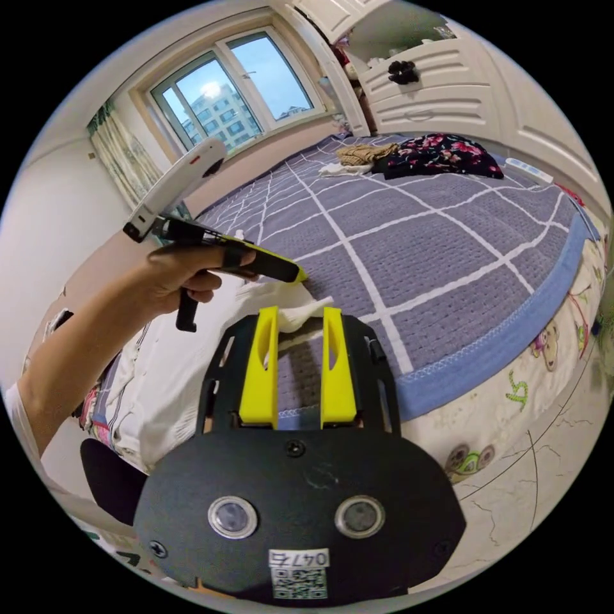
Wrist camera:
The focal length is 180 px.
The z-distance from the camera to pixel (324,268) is 283 mm.
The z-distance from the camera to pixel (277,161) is 1513 mm.
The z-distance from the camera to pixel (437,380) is 130 mm.
